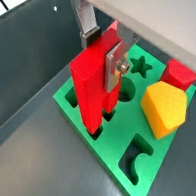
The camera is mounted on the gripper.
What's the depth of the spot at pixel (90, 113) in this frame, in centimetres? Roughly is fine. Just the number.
16
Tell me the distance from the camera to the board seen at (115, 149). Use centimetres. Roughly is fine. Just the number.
22
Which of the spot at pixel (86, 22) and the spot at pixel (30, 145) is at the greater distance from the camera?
spot at pixel (30, 145)
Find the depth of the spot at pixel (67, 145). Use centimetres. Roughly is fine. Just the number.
27
